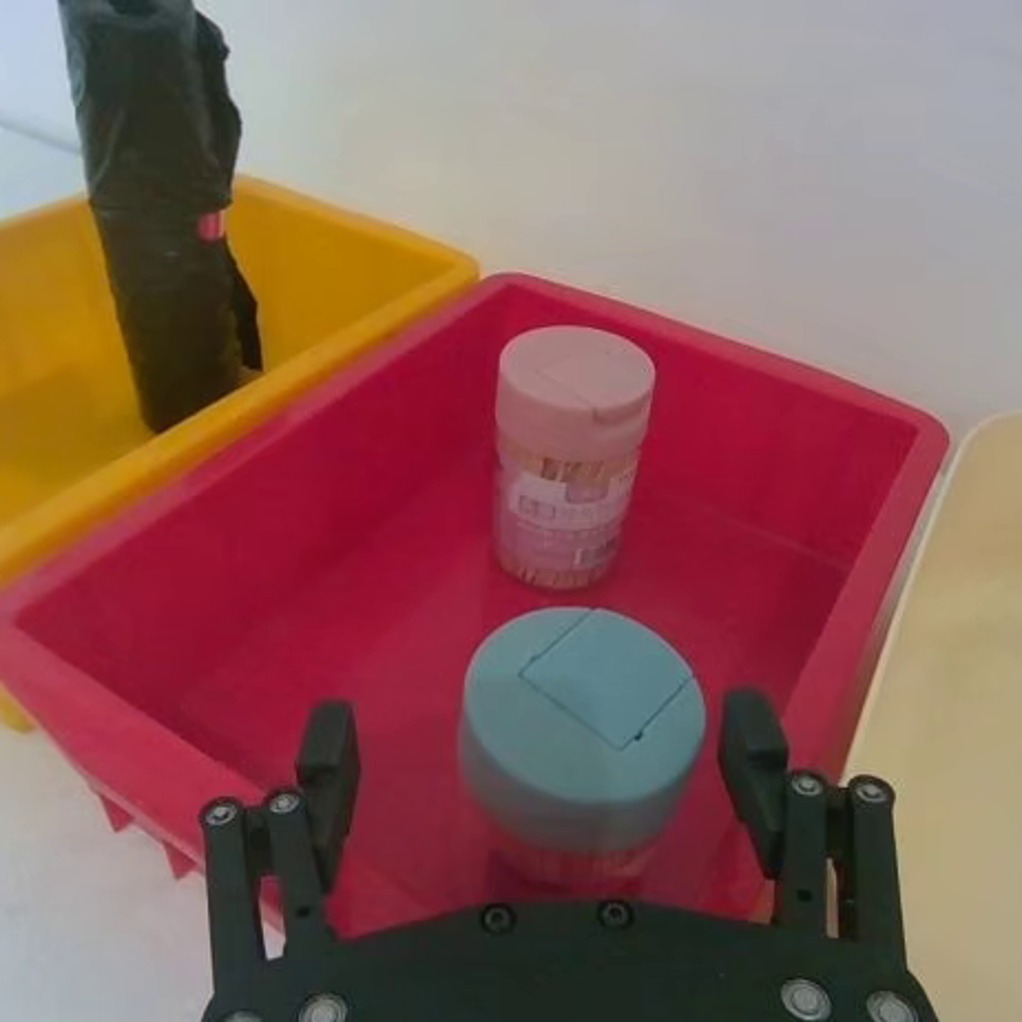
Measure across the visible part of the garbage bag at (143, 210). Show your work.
Physical size ≈ 4.7 cm
Opposite edges: (96, 218), (231, 196)
Apparent size = √((231 - 96)² + (218 - 196)²) = 137 px
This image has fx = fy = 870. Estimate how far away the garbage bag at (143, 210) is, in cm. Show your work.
Distance from the camera = focal length × physical size / apparent size = 870 × 4.7 / 137 = 29.8 cm
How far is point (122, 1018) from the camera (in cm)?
20.6
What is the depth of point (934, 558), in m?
0.31
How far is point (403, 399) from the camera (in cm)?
30.8
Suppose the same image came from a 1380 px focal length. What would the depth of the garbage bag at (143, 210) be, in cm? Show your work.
Distance from the camera = focal length × physical size / apparent size = 1380 × 4.7 / 137 = 47.3 cm
